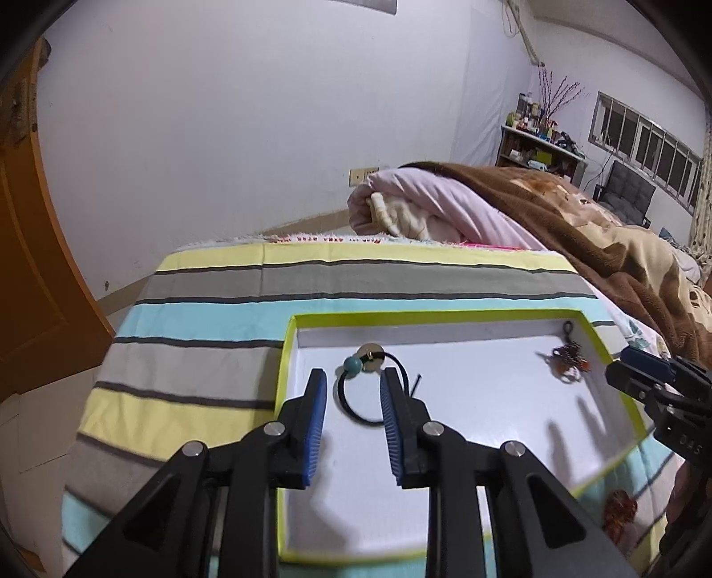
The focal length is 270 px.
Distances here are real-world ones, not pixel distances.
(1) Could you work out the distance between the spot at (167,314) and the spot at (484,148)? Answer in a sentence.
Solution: That's roughly 2242mm.
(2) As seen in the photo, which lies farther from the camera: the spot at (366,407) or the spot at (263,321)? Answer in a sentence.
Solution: The spot at (263,321) is farther.
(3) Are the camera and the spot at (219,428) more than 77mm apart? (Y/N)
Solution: Y.
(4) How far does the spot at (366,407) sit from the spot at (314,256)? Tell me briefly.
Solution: approx 174mm
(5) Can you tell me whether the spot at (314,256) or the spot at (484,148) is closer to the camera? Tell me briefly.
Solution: Should be the spot at (314,256).
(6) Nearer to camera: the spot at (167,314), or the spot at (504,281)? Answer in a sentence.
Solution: That's the spot at (167,314).
